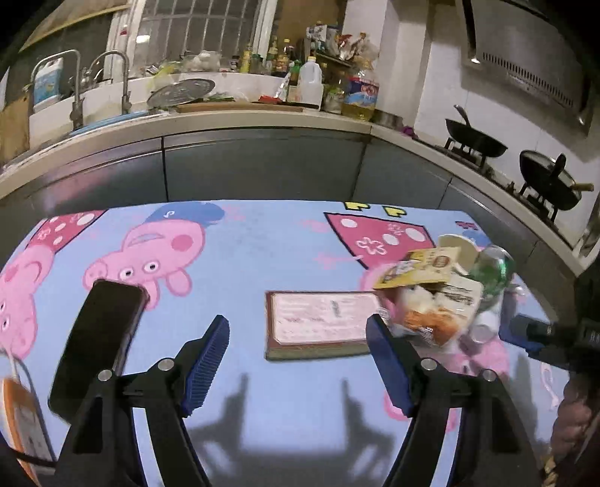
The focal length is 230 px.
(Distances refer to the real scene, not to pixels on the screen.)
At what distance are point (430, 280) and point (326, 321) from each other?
110mm

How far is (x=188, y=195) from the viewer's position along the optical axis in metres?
0.55

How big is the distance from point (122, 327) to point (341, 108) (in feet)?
3.81

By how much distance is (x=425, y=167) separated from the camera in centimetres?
67.7

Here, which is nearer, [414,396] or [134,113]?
[414,396]

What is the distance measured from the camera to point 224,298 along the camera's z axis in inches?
8.87

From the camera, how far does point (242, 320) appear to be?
21.0cm

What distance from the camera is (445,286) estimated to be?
7.71 inches

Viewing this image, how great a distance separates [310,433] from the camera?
141 mm

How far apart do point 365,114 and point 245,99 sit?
567mm

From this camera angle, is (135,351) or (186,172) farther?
(186,172)

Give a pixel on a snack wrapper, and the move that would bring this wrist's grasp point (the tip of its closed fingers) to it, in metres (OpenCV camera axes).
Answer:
(424, 307), offset (0.117, 0.011, 0.053)

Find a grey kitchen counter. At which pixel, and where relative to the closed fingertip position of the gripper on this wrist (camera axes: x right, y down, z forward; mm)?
(225, 124), offset (-178, -370, 357)

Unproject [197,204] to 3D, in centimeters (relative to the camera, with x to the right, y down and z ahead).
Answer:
(-16.5, -8.8, 35.3)

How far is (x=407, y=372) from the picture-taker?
68 millimetres

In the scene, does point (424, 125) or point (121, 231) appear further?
point (424, 125)

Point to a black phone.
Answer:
[101,337]

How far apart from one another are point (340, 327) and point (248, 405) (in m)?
0.10

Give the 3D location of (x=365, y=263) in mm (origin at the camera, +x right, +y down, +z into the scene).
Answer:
(92, 9, 298)

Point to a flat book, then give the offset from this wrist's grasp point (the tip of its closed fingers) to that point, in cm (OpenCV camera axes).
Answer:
(319, 322), offset (2.0, 2.2, 6.2)

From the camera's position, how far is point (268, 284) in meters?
0.25

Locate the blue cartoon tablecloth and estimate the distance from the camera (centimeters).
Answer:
(263, 244), 29.9 centimeters
